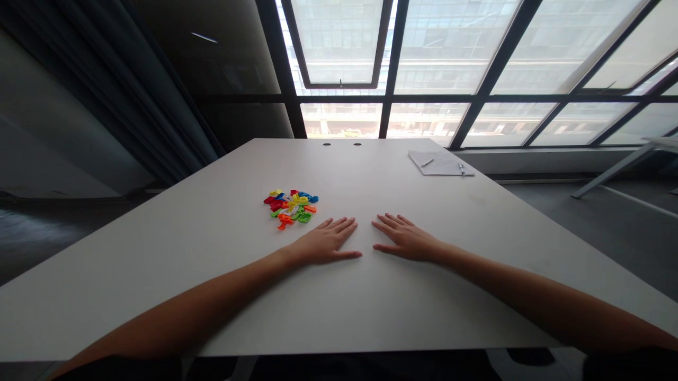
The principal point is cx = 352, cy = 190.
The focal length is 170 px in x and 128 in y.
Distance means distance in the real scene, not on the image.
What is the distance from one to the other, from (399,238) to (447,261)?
100 millimetres

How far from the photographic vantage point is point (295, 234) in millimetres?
432

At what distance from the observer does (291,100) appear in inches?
55.94

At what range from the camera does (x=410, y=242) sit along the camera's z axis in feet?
1.139

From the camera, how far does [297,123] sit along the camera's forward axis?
1.553 m

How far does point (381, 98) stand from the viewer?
1.387 metres

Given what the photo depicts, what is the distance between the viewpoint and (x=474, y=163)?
1649 millimetres

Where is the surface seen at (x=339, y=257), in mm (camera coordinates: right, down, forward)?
(-27, 189, 350)

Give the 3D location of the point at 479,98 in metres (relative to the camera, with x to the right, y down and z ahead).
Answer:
(1.098, -1.064, 1.433)

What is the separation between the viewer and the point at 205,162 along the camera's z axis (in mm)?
1562

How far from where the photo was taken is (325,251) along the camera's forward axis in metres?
0.344

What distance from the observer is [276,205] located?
19.93 inches

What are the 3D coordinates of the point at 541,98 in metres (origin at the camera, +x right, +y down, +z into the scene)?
(1.864, -1.203, 1.629)
